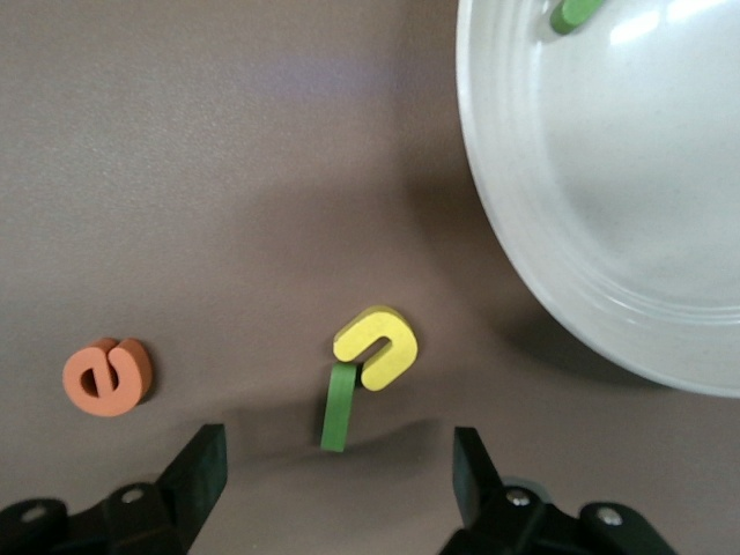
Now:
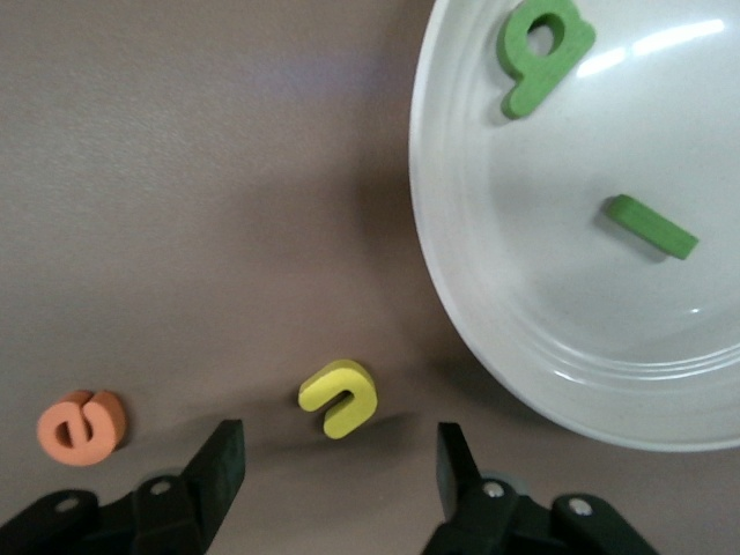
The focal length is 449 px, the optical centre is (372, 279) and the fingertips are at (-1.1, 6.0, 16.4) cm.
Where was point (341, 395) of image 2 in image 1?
[378, 342]
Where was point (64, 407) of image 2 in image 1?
[89, 353]
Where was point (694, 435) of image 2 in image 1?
out of view
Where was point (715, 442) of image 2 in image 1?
out of view
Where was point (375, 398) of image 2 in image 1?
[415, 344]
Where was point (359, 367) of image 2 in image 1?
[395, 311]
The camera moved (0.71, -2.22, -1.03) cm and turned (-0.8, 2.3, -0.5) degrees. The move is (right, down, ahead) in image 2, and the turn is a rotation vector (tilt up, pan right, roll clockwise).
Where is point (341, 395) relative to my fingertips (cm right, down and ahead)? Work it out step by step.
Match in image 1: (378, 342)
Lens distortion: small
Corrected for the turn = (378, 342) rotated by (0.8, -2.3, 0.5) degrees = (359, 336)
Parallax in y = 336 - 395 = -59 px
Pixels from centre = 336 - 279 = 57 px
Depth = (focal length · move down - pixels from centre · move ahead) / parallax = (449 · (-2.22) - 57 · (-1.03)) / (-59) = (-996.78 - (-58.71)) / (-59) = -938.07 / (-59) = 15.9 cm
Right of the camera = (x - centre x) · depth / focal length = (341 - 372) · 15.9 / 449 = -1.1 cm
Down from the camera = (y - centre y) · depth / focal length = (395 - 279) · 15.9 / 449 = 4.1 cm
From the fingertips = (right, down, depth) - fingertips = (-1.1, 4.1, 15.9) - (-1.1, 6.0, 16.4) = (0.0, -1.9, -0.5) cm
Between the fingers? no
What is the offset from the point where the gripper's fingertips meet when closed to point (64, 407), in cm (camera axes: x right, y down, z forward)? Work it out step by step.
Match in image 1: (89, 353)
Lens distortion: small
Corrected for the turn = (89, 353) rotated by (0.8, -2.3, 0.5) degrees = (63, 346)
Parallax in y = 346 - 407 = -61 px
Pixels from centre = 346 - 279 = 67 px
Depth = (focal length · move down - pixels from centre · move ahead) / parallax = (449 · (-2.22) - 67 · (-1.03)) / (-61) = (-996.78 - (-69.01)) / (-61) = -927.77 / (-61) = 15.2 cm
Right of the camera ≈ -10.6 cm
Down from the camera ≈ 4.4 cm
From the fingertips = (right, down, depth) - fingertips = (-10.6, 4.4, 15.2) - (-1.1, 6.0, 16.4) = (-9.5, -1.6, -1.2) cm
Between the fingers? no
